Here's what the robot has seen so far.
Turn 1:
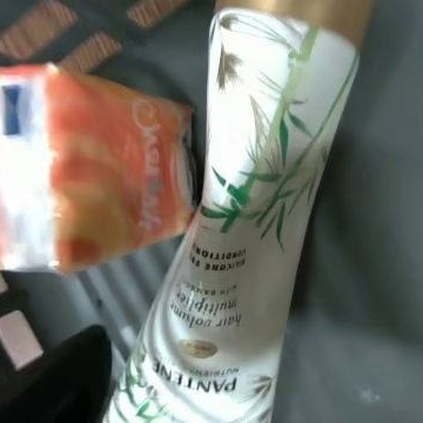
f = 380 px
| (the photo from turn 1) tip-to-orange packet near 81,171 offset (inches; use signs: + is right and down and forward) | [-2, -2, 1] |
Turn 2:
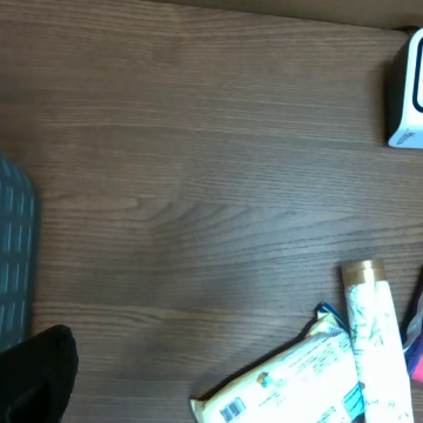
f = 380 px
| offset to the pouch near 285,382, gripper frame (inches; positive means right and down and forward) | [1, 10, 8] |
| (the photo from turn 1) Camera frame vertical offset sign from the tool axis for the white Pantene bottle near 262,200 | up |
